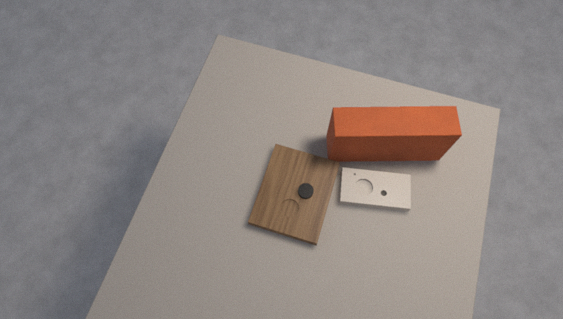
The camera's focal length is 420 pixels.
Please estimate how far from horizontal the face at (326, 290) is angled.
0 deg

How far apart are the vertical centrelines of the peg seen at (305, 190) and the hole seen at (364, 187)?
4 in

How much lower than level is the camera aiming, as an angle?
67 deg

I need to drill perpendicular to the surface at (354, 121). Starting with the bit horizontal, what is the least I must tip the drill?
90 deg

